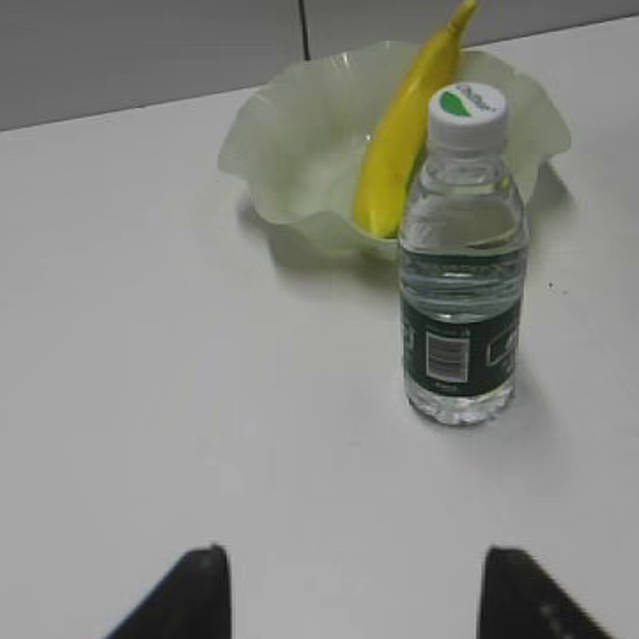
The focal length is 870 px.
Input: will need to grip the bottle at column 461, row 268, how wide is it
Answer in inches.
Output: 2.2
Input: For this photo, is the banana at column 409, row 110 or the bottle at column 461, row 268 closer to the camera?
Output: bottle
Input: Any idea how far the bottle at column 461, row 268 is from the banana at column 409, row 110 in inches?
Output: 9.1
